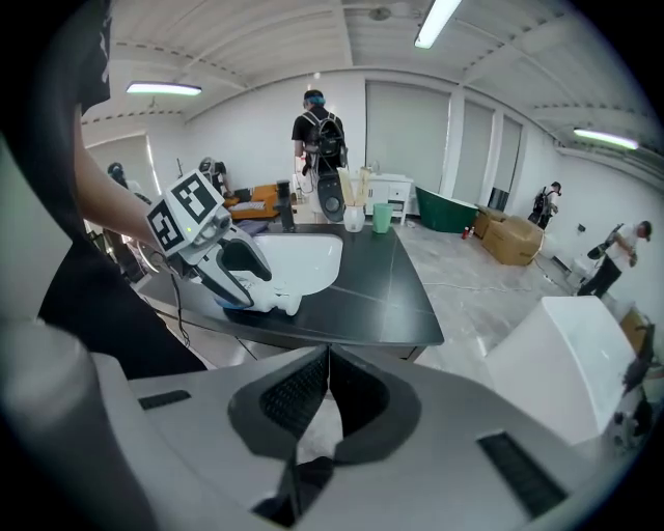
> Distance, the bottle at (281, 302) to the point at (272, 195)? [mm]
2986mm
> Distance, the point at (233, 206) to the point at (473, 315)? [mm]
3973mm
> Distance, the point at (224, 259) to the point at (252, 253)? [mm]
54mm
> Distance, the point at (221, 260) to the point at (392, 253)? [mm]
394mm
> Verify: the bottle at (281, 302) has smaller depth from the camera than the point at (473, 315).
yes
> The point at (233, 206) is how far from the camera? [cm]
276.4cm
